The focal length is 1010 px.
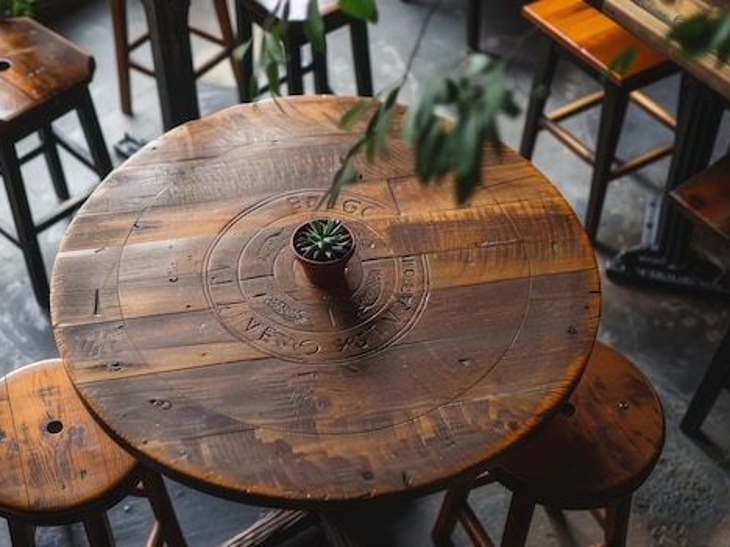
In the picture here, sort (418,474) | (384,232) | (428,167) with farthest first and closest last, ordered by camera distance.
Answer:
1. (384,232)
2. (418,474)
3. (428,167)

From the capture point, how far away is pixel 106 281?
218cm

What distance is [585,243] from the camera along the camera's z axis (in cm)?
226

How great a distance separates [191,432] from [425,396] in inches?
18.0

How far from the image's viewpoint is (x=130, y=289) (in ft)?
7.10

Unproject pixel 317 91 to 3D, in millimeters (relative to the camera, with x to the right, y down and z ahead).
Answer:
(-169, -649, 3592)

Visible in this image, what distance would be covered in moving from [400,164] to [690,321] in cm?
147

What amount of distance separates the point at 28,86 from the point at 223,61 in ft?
4.54

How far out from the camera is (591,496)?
2.21 metres

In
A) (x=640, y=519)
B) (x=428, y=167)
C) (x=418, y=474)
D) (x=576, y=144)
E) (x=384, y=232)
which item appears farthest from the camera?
(x=576, y=144)

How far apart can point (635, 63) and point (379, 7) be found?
1743 millimetres

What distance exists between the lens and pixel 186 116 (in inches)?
133

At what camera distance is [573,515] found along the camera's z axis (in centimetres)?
295

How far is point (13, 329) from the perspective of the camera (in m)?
3.38

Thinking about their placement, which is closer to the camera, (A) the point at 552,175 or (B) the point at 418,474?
(B) the point at 418,474

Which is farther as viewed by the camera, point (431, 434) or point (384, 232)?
point (384, 232)

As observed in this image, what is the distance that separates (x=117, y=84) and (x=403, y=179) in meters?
2.25

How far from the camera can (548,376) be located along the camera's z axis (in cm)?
202

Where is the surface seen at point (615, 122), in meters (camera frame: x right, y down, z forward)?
(0.80, -0.48, 3.26)

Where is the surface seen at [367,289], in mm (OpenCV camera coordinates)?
(5, 34, 2194)

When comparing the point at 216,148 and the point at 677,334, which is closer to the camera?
the point at 216,148

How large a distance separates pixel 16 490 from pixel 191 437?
1.73 ft

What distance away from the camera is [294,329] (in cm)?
211
